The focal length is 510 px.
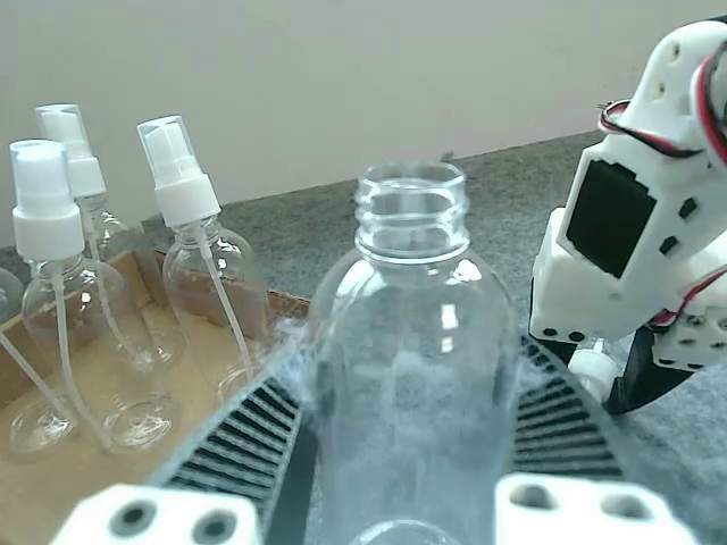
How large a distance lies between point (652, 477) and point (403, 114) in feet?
1.113

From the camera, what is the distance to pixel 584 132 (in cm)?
51.3

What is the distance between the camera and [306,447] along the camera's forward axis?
105 mm

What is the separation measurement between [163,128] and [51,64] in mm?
241

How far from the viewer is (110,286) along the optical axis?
0.762 feet

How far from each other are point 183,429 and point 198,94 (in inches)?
10.41

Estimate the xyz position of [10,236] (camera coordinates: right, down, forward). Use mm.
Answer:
(-292, -28, 426)

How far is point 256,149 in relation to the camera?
1.435 ft

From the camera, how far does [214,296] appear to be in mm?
224

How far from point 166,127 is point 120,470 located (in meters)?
0.161

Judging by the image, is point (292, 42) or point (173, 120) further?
point (292, 42)

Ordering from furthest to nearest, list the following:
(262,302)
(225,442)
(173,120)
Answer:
1. (262,302)
2. (173,120)
3. (225,442)

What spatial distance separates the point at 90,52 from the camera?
0.372m

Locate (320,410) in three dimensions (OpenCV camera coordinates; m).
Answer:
(-0.009, 0.031, 0.113)

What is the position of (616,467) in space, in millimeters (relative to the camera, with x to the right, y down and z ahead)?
(41, 32, 83)

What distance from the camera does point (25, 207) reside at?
188mm

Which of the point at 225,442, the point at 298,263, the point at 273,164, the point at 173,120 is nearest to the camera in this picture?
the point at 225,442

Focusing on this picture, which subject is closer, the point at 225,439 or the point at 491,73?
the point at 225,439

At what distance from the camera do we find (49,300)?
210 mm

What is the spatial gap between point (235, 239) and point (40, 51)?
25.6cm

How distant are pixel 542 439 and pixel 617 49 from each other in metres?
0.493

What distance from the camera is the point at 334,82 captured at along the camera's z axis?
42.5cm

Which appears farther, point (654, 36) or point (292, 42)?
point (654, 36)
